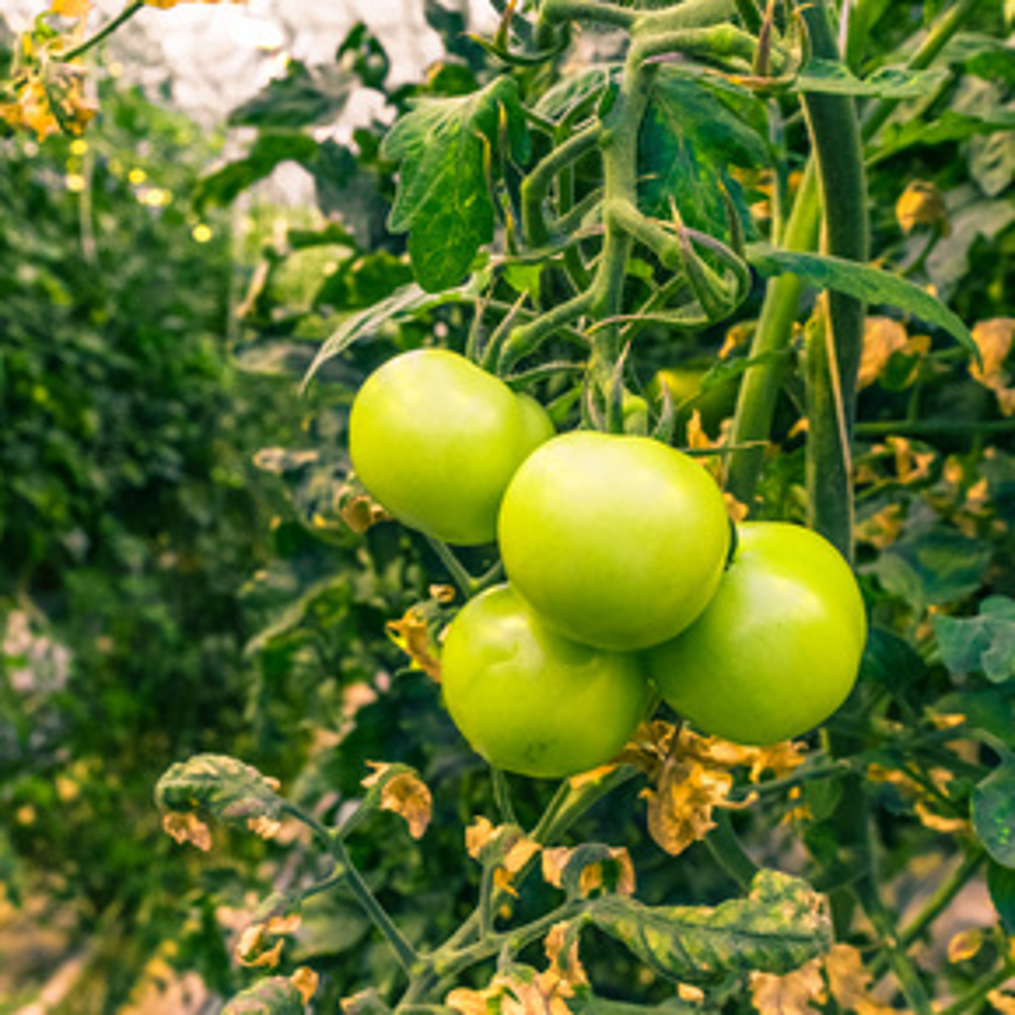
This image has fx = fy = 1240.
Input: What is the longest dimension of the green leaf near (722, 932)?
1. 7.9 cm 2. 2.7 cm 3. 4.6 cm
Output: 1. 7.9 cm
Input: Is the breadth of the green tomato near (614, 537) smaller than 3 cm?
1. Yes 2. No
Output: 2. No
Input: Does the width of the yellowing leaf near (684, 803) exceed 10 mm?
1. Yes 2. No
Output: 1. Yes
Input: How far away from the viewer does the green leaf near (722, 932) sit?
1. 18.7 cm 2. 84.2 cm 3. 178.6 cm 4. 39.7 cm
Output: 4. 39.7 cm
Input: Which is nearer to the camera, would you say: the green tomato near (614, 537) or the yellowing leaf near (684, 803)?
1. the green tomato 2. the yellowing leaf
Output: 1. the green tomato
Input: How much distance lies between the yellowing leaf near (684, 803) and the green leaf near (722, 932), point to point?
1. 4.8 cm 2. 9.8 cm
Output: 1. 4.8 cm
